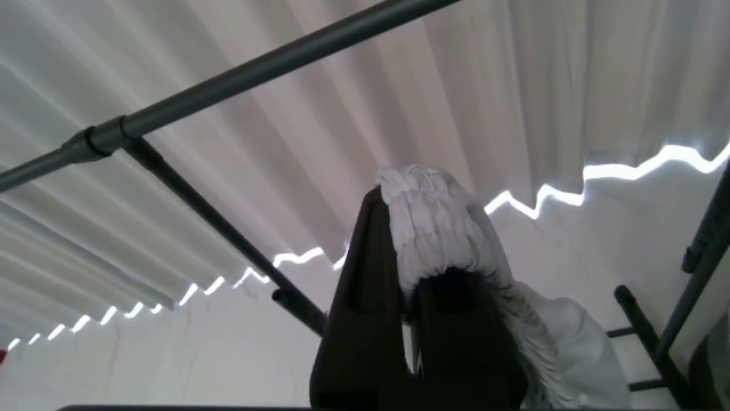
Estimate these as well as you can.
[request] If I'm looking through this camera, how far away is point column 333, row 222 (cm)?
[reply] Approx. 148 centimeters
[request] whether point column 97, row 317 is farther from the viewer than point column 302, row 252
[reply] Yes
[request] Given point column 688, row 26 and point column 10, row 341, return the one closer to the camera.
[reply] Point column 688, row 26
[request] How distant is point column 302, row 252 from point column 10, row 341 (cm)?
[reply] Approx. 185 centimeters
[request] So how far away from us is point column 152, row 225 in this picture (cm)?
[reply] Approx. 143 centimeters
